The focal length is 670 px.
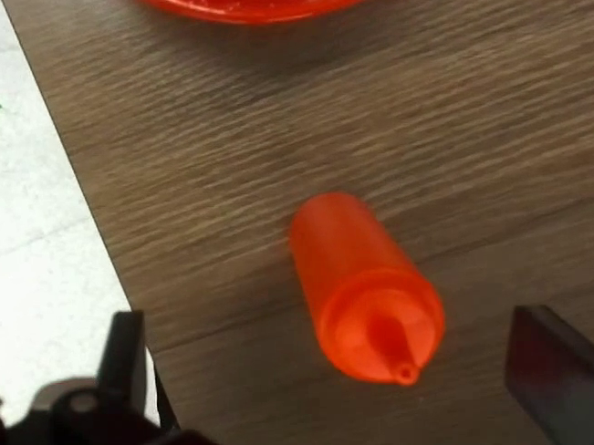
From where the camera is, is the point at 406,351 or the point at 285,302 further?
the point at 285,302

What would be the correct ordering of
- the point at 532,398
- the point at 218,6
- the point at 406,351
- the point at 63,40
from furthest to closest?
the point at 63,40 → the point at 218,6 → the point at 406,351 → the point at 532,398

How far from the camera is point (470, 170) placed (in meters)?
0.283

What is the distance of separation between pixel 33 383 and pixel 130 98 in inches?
34.76

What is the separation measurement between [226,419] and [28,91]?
751 millimetres

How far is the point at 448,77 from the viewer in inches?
10.72

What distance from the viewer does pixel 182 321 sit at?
0.291m

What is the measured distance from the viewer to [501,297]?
29.9 cm

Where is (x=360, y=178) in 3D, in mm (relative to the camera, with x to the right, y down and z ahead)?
(25, -18, 280)

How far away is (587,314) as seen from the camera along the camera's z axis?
0.304 metres

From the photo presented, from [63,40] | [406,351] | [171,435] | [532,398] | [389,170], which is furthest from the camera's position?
[389,170]

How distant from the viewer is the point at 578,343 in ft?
0.478

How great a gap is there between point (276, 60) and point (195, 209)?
0.068m

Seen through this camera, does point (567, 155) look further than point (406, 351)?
Yes

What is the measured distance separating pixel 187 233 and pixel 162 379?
2.81 inches

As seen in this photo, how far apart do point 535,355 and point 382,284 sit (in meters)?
0.043

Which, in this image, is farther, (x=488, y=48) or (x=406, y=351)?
(x=488, y=48)

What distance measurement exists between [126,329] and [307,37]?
0.162m

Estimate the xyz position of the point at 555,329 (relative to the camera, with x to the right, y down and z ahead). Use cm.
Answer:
(5.5, 2.3, 15.1)

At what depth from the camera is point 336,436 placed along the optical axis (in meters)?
0.312

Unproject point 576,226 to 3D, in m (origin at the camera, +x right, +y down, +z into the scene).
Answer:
(0.113, 0.002, 0.293)

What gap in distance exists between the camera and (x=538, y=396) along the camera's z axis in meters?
0.155

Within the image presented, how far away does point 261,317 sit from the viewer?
0.962 ft
